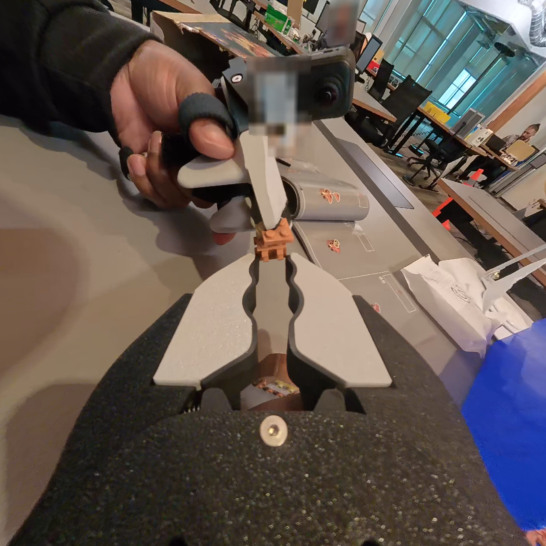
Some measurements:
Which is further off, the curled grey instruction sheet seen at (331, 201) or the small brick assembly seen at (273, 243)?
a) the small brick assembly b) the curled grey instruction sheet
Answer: b
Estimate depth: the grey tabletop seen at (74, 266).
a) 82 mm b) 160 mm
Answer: b
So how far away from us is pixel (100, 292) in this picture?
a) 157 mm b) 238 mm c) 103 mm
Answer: a
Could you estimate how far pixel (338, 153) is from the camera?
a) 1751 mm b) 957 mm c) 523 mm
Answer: c
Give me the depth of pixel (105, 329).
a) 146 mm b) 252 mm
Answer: a
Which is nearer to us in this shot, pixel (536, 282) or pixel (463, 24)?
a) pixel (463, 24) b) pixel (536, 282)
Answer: b
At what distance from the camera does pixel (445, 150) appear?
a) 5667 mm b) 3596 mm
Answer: b
